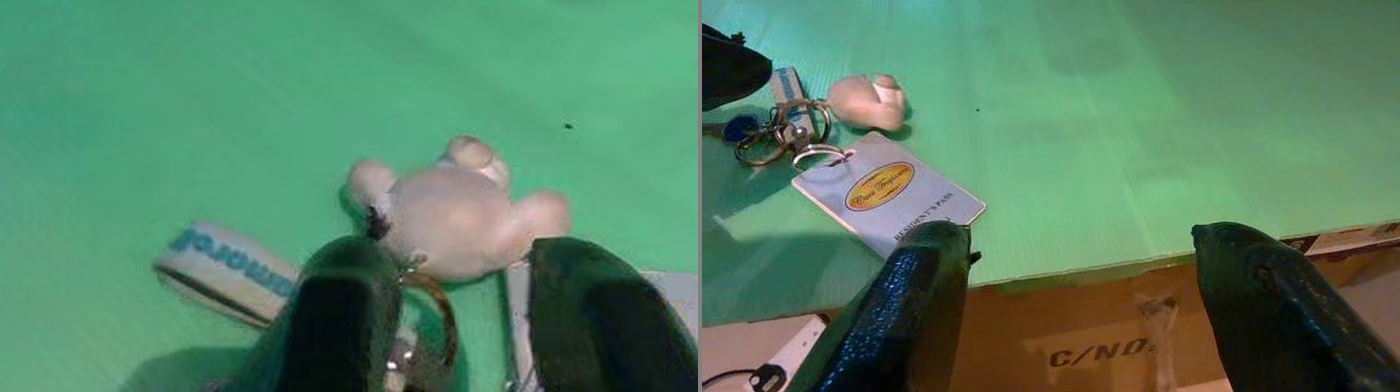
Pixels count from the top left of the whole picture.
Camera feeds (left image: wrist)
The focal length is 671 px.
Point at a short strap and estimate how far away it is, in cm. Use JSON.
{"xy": [224, 267], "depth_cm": 15.0}
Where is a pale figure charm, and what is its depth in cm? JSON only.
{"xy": [454, 211], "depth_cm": 14.5}
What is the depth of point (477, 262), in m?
0.147
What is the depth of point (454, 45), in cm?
21.5
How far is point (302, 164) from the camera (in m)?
0.179
